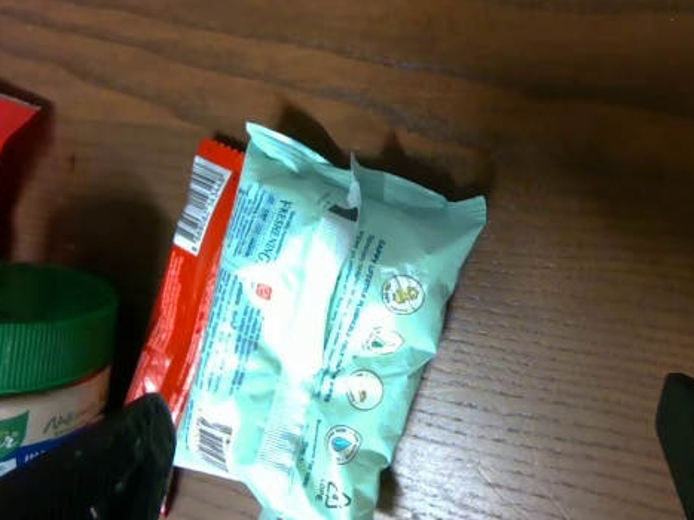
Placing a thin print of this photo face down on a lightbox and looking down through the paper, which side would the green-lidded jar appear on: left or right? right
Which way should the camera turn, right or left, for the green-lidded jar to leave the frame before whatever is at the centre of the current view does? right
